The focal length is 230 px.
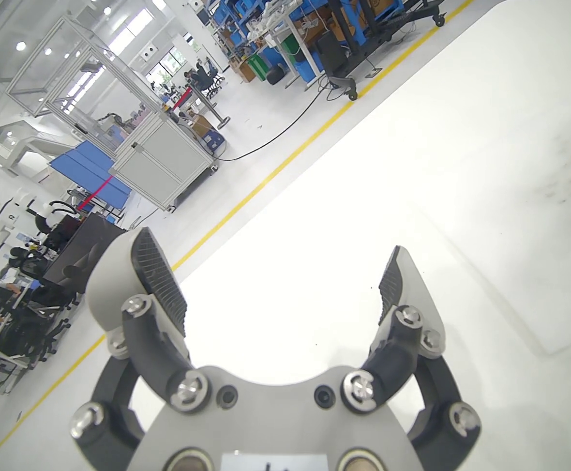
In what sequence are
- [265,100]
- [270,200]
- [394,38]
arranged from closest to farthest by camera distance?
[270,200] < [394,38] < [265,100]

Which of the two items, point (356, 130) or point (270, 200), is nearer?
point (356, 130)

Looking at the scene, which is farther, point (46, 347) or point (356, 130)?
point (46, 347)

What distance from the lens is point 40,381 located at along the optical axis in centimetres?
265.4

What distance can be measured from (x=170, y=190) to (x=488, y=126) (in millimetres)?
3254

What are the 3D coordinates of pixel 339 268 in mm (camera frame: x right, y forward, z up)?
(68, 289, -42)

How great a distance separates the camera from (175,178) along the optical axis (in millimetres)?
2912

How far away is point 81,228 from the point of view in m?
3.163

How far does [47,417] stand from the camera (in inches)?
81.85

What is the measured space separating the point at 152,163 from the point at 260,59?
2.535 m

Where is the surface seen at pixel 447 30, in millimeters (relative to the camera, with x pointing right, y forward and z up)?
(1242, 1641, 1569)

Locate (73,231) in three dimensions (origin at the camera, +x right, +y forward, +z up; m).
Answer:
(-3.106, 3.202, 0.056)

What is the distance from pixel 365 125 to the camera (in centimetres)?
41.7

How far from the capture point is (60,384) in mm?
2281

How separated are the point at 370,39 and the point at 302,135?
3.283 feet

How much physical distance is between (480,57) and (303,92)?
270.6 cm

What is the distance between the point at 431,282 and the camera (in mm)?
220

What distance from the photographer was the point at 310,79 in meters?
2.637

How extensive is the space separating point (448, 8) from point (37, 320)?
639.4 centimetres

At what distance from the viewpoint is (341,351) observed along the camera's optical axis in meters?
0.234

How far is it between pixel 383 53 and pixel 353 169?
2.406 metres

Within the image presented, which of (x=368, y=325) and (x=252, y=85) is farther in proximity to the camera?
(x=252, y=85)

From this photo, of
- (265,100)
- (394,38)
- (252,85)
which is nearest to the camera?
(394,38)
